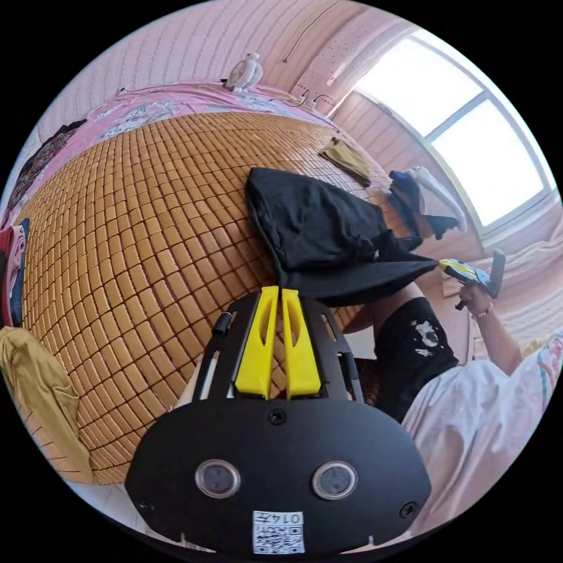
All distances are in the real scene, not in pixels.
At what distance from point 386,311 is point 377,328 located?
56mm

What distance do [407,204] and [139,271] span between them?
2.988ft

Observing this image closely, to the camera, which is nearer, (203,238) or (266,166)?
(203,238)

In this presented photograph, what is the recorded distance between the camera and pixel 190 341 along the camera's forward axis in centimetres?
19.2

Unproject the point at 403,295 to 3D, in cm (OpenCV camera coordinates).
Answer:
(33.2, 2.3, 38.5)

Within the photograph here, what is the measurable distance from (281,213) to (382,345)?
416 mm

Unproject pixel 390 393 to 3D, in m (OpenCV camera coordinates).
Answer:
(0.240, 0.238, 0.279)

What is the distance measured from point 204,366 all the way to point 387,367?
42.9 centimetres

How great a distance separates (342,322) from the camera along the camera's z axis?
11.91 inches

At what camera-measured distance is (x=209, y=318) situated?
21.1cm

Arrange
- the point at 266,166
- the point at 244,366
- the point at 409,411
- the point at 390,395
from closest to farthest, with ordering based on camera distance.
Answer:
the point at 244,366, the point at 409,411, the point at 390,395, the point at 266,166

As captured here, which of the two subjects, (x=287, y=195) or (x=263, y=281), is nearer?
(x=263, y=281)

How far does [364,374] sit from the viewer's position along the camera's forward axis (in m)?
0.379

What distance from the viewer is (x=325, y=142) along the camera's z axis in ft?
1.863

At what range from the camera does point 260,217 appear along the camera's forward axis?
283 millimetres

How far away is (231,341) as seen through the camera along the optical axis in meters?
0.078

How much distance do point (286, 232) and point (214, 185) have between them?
0.176 meters

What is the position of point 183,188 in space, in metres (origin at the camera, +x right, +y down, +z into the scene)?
(-0.189, -0.188, 0.247)

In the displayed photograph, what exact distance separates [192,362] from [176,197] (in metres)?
0.277

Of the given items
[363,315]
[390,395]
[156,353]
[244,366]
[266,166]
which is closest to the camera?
[244,366]

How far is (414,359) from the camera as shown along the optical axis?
279 millimetres

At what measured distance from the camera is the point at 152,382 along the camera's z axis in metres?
0.152
